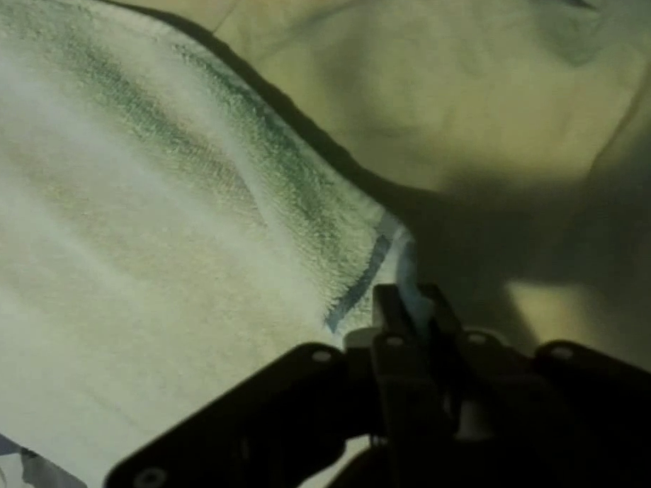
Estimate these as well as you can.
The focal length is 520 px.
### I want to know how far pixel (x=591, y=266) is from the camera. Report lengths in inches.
8.0 in

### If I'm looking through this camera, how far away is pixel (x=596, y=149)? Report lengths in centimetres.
19.1 cm

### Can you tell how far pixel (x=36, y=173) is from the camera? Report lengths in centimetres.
28.4 cm

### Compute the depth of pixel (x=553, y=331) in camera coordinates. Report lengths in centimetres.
21.3 cm

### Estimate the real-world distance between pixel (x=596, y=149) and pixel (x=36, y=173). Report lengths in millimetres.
274 mm

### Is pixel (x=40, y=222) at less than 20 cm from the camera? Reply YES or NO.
NO

